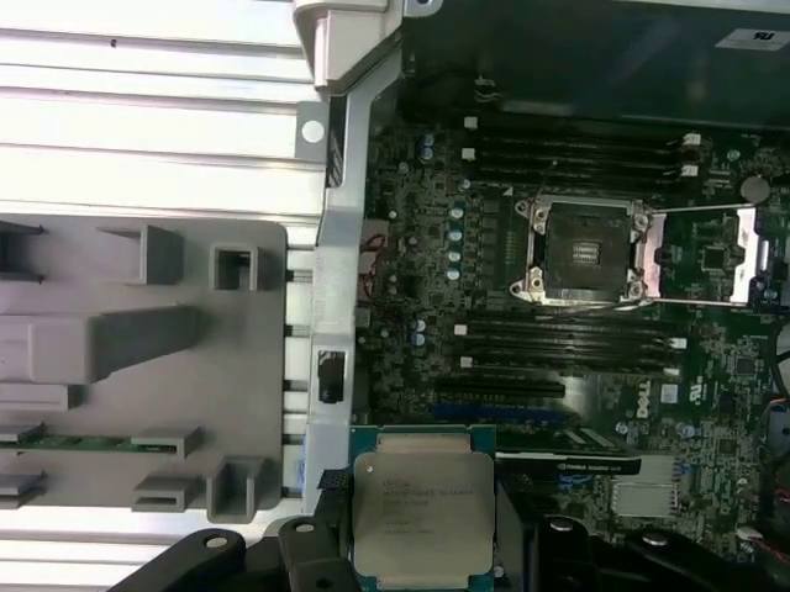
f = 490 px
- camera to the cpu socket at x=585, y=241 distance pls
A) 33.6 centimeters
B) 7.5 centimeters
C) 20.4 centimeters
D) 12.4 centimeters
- A
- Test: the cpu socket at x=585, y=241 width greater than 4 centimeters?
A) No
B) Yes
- B
